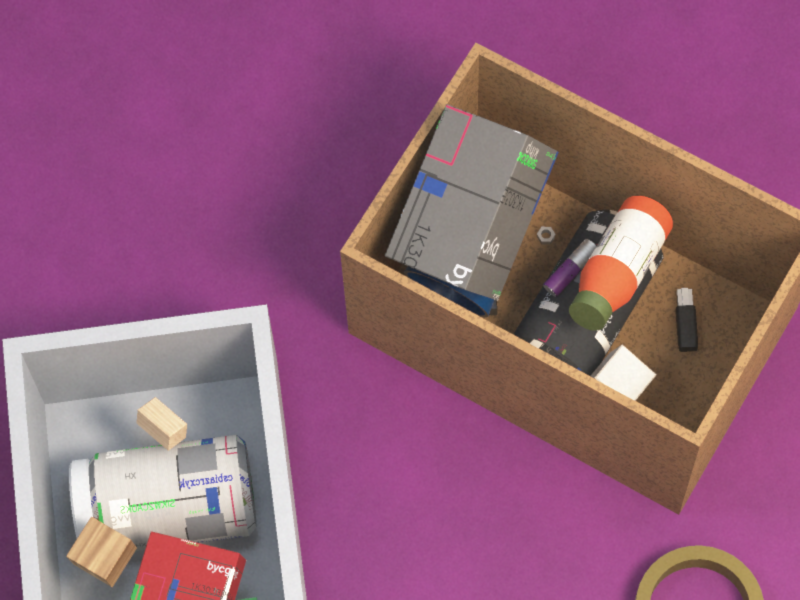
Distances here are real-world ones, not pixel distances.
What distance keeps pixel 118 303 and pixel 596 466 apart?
0.407 metres

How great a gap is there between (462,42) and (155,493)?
0.486 m

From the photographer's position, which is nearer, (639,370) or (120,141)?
(639,370)

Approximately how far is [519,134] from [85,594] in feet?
1.601

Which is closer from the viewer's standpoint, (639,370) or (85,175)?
(639,370)

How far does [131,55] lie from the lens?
2.085 metres

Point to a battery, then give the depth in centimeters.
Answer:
[569, 268], 191.7 centimeters

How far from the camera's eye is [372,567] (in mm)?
1918

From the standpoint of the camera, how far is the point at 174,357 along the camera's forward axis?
6.272 feet

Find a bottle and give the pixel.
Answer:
(620, 261)

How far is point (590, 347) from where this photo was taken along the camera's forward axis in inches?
75.40

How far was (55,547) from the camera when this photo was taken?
6.285ft

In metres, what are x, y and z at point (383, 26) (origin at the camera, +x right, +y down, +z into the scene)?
(-0.014, -0.230, 2.091)

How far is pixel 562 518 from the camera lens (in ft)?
6.333

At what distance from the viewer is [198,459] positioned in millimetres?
1871

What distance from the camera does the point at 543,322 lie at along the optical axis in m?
1.916

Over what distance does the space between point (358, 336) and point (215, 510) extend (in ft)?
0.672

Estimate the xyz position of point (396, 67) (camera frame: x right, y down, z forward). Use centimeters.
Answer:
(-0.3, -19.5, 207.7)
